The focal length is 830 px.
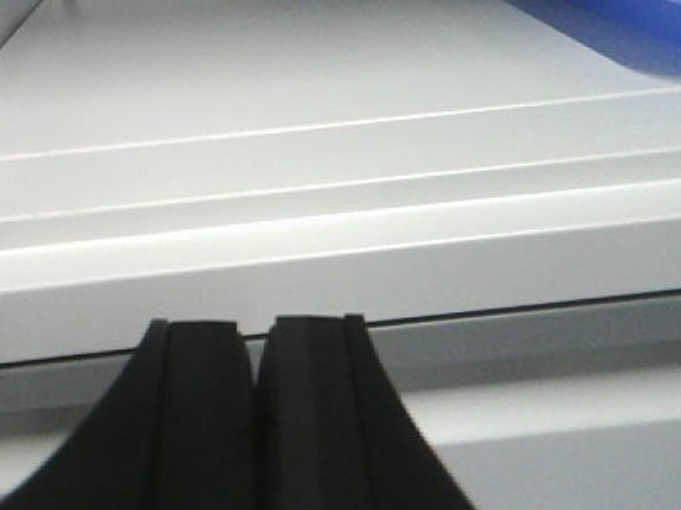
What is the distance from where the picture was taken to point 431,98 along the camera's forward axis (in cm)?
32.6

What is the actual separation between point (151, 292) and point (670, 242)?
0.480 ft

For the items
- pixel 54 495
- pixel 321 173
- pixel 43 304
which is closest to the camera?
pixel 54 495

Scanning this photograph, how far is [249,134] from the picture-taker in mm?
302

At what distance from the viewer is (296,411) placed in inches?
3.52

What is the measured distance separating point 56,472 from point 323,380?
0.100 ft

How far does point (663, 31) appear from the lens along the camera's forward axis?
0.34m

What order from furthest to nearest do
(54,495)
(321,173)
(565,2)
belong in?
(565,2) > (321,173) > (54,495)

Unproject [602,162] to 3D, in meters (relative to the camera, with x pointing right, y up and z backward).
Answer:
(0.078, 0.028, -0.260)

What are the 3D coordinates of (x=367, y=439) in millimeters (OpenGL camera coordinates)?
(3, -18, -86)

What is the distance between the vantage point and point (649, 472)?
0.28 m

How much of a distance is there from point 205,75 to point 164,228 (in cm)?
14.8

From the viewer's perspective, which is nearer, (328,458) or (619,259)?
(328,458)

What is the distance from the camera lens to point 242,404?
0.09 meters

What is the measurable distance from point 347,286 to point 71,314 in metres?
0.08

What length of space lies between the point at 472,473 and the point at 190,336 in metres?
0.18

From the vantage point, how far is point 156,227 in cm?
25.0

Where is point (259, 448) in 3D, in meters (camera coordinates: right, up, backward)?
(-0.008, -0.020, -0.087)

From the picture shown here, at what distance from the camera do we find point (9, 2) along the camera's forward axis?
0.48 meters

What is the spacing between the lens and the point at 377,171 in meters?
0.26

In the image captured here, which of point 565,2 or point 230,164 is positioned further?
point 565,2

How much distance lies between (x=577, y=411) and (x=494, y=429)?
0.03 m

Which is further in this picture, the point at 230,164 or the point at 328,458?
the point at 230,164
